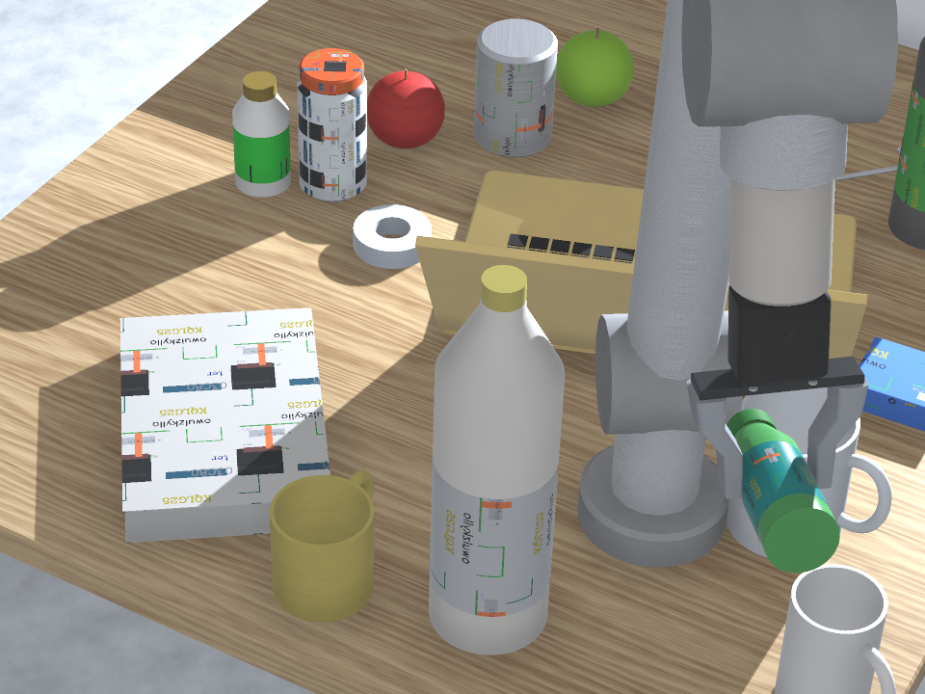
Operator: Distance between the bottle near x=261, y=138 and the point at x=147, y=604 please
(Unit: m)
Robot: Approximately 0.51 m.
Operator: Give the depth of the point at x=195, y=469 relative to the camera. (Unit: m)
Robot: Maybe 1.75 m.
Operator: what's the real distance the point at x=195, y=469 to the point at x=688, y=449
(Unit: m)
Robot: I get 0.38 m.
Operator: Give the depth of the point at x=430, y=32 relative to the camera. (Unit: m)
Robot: It's about 2.31 m away.
